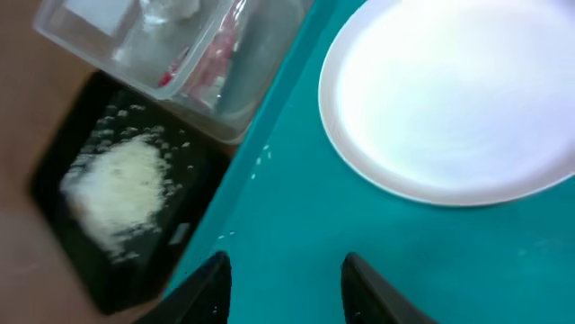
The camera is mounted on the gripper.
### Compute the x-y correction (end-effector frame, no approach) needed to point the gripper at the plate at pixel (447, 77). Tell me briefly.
I'd say 12.0 cm to the right and 3.8 cm up.

